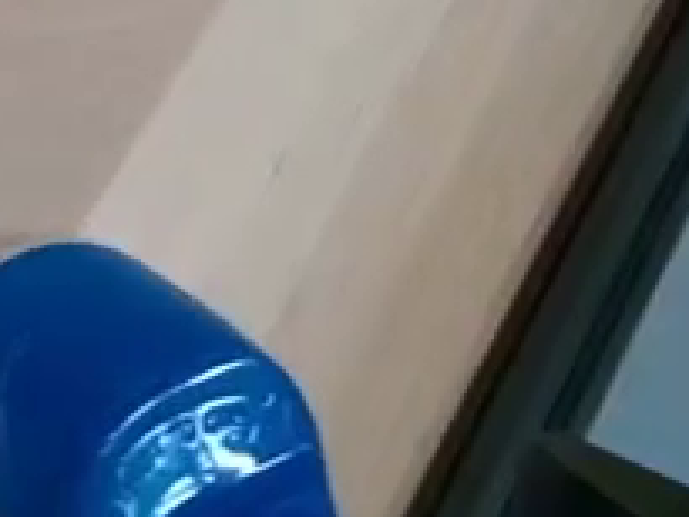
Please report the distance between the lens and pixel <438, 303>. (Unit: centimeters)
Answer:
25.4 centimeters
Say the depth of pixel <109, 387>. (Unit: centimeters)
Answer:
11.9 centimeters
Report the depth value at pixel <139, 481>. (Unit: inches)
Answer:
4.6 inches
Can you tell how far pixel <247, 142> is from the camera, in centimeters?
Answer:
22.8 centimeters
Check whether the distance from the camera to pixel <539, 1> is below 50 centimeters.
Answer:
Yep
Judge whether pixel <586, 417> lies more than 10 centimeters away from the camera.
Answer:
Yep
